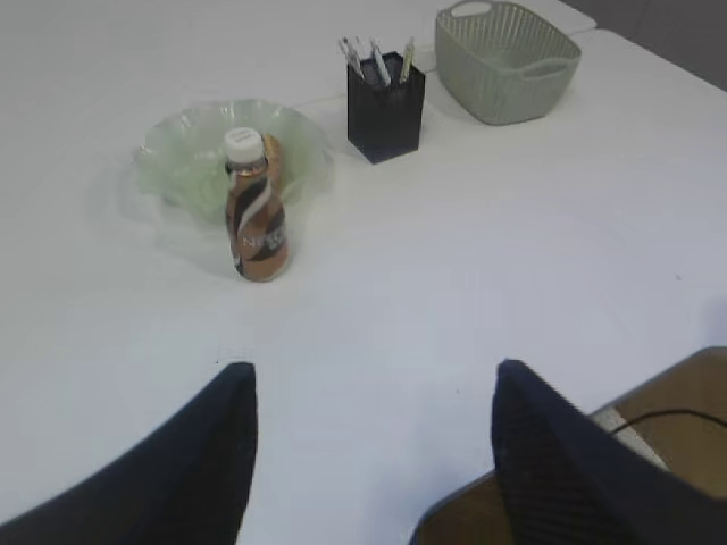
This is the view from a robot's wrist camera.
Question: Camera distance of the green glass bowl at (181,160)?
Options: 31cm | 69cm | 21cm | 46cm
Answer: 69cm

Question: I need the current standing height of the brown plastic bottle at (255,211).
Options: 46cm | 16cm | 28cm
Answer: 16cm

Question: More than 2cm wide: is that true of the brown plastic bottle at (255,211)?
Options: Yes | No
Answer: Yes

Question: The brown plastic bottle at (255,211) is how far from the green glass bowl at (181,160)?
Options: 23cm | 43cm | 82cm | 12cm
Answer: 23cm

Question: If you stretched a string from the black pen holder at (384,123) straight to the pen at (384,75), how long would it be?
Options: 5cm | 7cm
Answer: 7cm

